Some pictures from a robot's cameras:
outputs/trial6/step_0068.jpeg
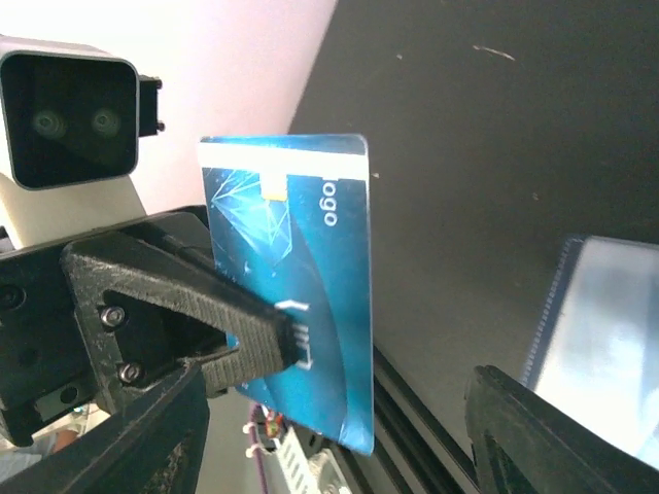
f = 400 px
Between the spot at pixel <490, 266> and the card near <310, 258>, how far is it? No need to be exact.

The distance of the card near <310, 258> from the spot at pixel <490, 266> is about 17 cm.

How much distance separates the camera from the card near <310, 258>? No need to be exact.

The card near <310, 258> has a depth from the camera of 10 cm.

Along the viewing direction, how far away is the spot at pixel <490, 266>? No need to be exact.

As far as I can tell, the spot at pixel <490, 266> is 24 cm from the camera.

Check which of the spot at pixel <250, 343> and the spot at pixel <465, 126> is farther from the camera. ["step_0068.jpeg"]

Looking at the spot at pixel <250, 343> and the spot at pixel <465, 126>, the one further back is the spot at pixel <465, 126>.

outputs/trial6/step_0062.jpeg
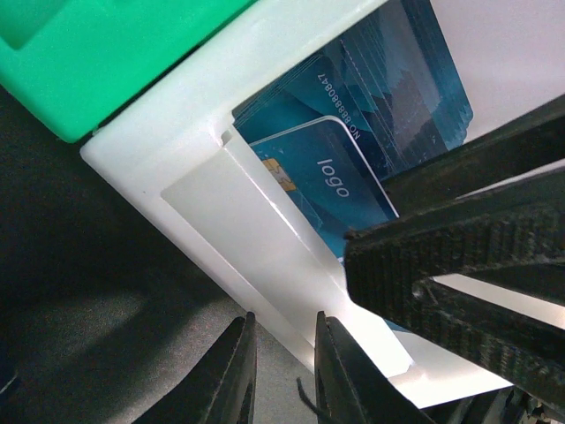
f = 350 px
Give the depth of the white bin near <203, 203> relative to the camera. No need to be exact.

The distance between the lens and the white bin near <203, 203> is 7 cm.

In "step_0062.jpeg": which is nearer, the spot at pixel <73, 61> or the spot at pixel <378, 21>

Of the two, the spot at pixel <73, 61> and the spot at pixel <378, 21>, the one nearest the camera is the spot at pixel <73, 61>.

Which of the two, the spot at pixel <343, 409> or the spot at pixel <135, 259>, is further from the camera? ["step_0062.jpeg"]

From the camera's viewpoint, the farther of the spot at pixel <343, 409> and the spot at pixel <135, 259> is the spot at pixel <135, 259>.

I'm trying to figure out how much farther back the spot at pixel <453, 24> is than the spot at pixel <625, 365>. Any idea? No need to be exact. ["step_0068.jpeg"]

Subtracting the depth of the spot at pixel <625, 365> from that of the spot at pixel <453, 24> gives 15 cm.

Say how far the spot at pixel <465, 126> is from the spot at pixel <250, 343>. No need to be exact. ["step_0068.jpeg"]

The segment joining the spot at pixel <465, 126> and the spot at pixel <250, 343> has a length of 23 cm.

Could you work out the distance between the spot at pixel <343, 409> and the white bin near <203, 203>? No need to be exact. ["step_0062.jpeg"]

The spot at pixel <343, 409> and the white bin near <203, 203> are 5 cm apart.

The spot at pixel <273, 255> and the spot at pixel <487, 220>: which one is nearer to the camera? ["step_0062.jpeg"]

Out of the spot at pixel <273, 255> and the spot at pixel <487, 220>, closest to the camera is the spot at pixel <487, 220>.

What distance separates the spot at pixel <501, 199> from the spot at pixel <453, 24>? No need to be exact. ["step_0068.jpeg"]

Between the spot at pixel <501, 199> and the spot at pixel <453, 24>, the distance is 16 cm.

